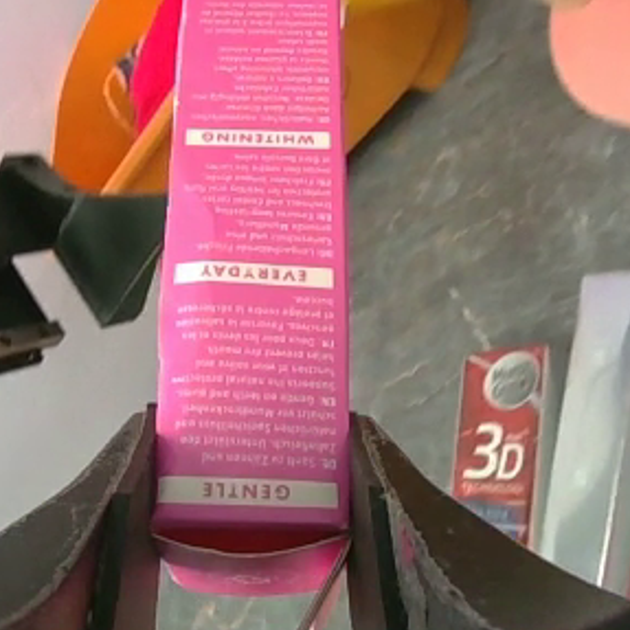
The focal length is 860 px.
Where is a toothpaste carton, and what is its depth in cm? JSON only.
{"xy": [253, 312], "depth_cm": 14.5}
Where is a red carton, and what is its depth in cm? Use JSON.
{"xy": [505, 383], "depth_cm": 42.1}
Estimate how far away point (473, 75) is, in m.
0.56
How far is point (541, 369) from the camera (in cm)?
40.3
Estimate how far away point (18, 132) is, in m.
0.82
